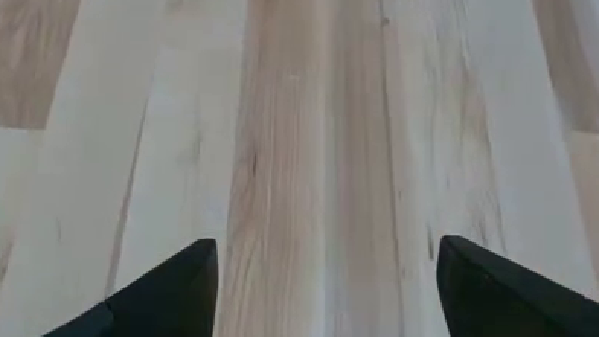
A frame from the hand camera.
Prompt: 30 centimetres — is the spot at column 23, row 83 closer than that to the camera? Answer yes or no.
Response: Yes

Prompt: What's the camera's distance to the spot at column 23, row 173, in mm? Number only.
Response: 214

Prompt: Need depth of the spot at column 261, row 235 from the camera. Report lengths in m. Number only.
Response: 0.220

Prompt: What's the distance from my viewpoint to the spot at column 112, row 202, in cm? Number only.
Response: 21.5

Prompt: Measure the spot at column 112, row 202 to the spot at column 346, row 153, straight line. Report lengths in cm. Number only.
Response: 11.2

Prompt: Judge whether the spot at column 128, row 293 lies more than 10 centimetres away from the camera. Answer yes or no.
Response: No

